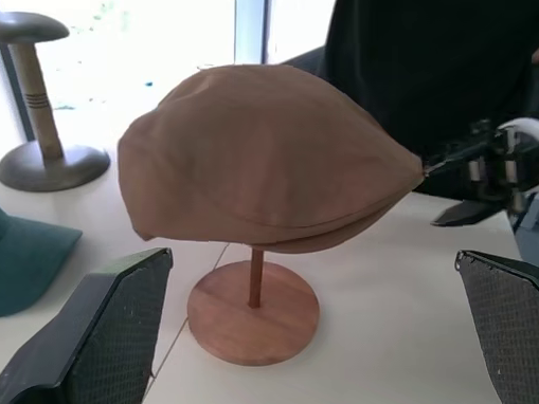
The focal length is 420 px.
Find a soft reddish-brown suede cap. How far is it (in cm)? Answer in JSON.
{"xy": [256, 155], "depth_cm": 27.2}
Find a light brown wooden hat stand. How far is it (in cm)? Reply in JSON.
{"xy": [251, 309], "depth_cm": 43.2}
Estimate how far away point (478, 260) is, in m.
0.09
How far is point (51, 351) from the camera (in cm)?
6.1
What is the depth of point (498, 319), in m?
0.09
